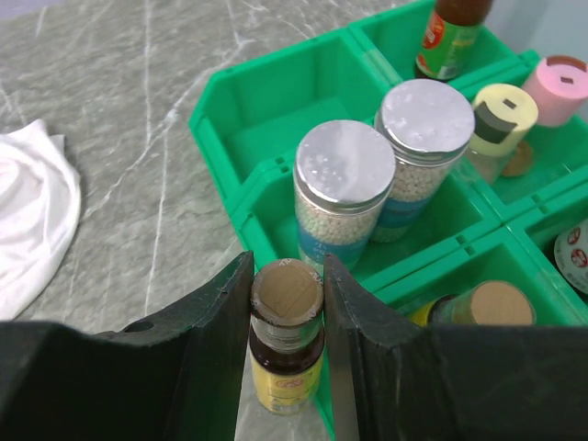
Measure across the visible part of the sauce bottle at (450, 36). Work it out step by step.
Physical size ≈ 5.0 cm
Edges: (427, 27), (472, 45)
Size in pixels = sqrt((472 - 427)^2 + (45 - 27)^2) = 48 px
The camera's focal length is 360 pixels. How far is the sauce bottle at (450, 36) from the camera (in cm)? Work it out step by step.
Distance from the camera = focal length * physical size / size in pixels = 360 * 5.0 / 48 = 37.5 cm
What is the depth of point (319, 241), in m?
0.248
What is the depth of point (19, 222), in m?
0.344
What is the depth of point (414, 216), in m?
0.290
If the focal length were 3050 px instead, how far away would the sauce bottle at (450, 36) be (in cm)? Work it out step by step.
Distance from the camera = focal length * physical size / size in pixels = 3050 * 5.0 / 48 = 317.7 cm
